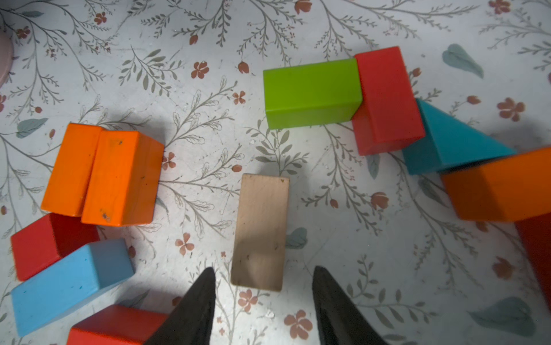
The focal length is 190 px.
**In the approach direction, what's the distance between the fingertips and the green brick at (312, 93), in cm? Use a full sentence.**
Measured along the approach axis, the fingertips are short of the green brick at (312, 93) by 6.7 cm.

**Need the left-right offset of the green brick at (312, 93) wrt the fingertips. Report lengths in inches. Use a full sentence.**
Seen from the wrist camera, the green brick at (312, 93) is offset from the fingertips by 1.1 in to the right.

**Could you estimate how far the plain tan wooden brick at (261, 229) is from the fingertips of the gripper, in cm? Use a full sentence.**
The plain tan wooden brick at (261, 229) is located 2.5 cm from the end effector's fingertips.

